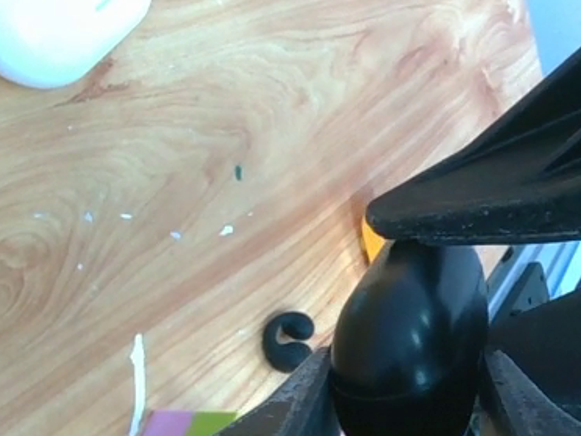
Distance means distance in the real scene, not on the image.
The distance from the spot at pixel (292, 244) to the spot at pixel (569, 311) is 156 mm.
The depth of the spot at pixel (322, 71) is 342 mm.
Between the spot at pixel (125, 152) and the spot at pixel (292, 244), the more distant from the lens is the spot at pixel (292, 244).
